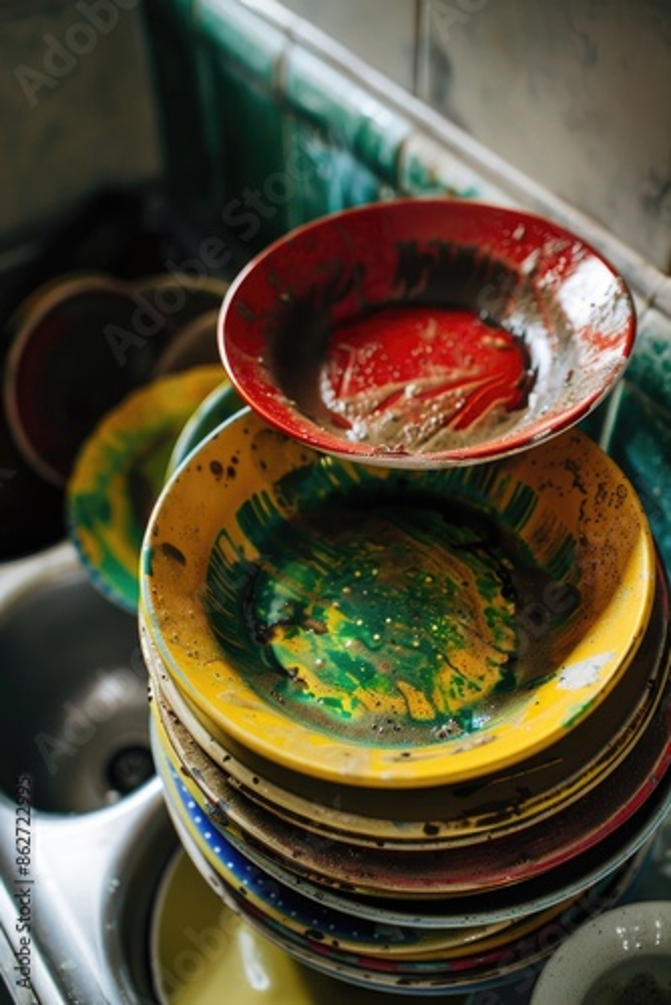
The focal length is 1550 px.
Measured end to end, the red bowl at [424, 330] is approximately 20.1 cm.
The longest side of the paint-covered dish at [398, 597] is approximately 23.0 cm.
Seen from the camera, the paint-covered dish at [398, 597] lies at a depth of 70.7 cm.
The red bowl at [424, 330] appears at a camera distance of 77.0 cm.
